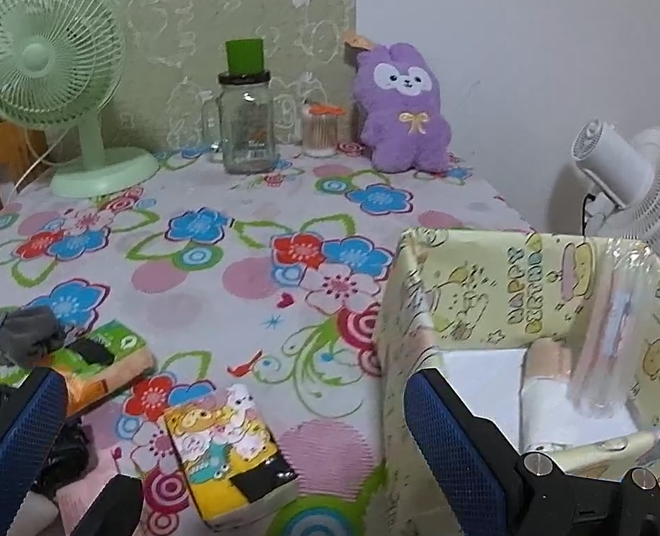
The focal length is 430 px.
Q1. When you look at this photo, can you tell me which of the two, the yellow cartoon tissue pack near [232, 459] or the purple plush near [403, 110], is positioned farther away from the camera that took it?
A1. The purple plush.

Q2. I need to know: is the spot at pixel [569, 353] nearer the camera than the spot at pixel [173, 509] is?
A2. Nope.

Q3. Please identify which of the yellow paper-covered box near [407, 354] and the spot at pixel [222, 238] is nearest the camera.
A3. The yellow paper-covered box near [407, 354].

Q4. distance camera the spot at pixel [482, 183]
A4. 587 mm.

